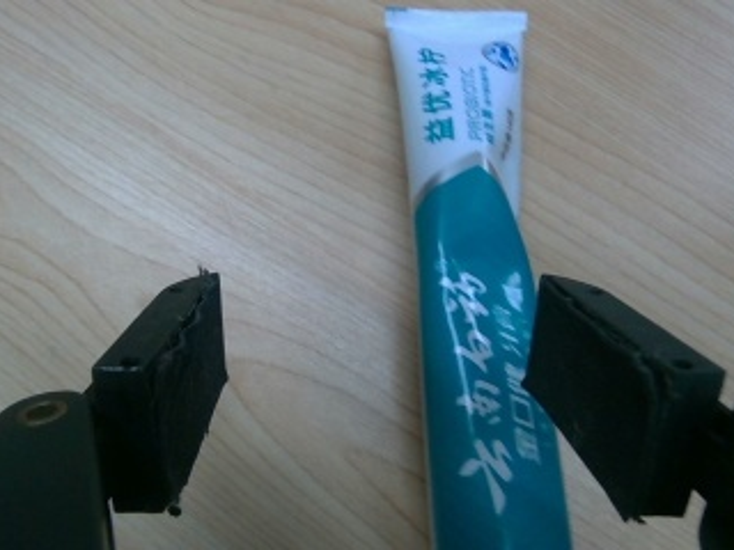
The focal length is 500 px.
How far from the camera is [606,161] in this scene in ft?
0.554

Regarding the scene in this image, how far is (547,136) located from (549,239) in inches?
1.46

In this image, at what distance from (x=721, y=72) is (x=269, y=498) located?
8.27 inches

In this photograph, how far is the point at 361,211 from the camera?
150mm

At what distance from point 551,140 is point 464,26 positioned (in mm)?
47

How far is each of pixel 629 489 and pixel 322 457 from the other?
0.076 meters

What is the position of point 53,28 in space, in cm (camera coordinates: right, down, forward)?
(-10.2, -8.1, 15.5)

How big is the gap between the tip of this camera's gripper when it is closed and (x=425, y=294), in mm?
18

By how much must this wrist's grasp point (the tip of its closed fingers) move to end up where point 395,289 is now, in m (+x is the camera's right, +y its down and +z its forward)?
(0.007, -0.002, 0.032)

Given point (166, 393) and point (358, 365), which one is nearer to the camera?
point (166, 393)

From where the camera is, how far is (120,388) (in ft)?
0.201

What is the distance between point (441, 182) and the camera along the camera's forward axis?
0.133 metres

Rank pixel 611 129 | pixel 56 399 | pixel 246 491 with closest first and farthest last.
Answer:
pixel 56 399, pixel 246 491, pixel 611 129

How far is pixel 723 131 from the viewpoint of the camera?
0.179 meters

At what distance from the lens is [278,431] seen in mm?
128

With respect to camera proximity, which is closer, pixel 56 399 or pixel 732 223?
pixel 56 399

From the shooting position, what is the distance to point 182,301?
3.20 inches

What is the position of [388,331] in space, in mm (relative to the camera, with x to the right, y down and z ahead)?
(6, 16, 140)

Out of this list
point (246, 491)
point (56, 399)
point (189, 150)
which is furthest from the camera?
point (189, 150)

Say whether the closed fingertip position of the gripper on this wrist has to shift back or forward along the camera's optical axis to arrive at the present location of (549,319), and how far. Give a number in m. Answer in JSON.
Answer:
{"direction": "back", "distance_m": 0.023}

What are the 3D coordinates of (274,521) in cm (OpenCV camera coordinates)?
(-2.3, 6.1, 12.1)

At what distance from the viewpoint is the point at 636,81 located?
181 mm

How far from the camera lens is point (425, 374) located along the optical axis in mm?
122

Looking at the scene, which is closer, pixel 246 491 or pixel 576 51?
pixel 246 491

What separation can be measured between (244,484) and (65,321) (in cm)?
6.4

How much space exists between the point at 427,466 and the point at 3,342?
113 mm

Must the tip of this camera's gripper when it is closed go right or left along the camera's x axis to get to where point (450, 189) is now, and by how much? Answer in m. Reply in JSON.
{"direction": "right", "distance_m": 0.020}
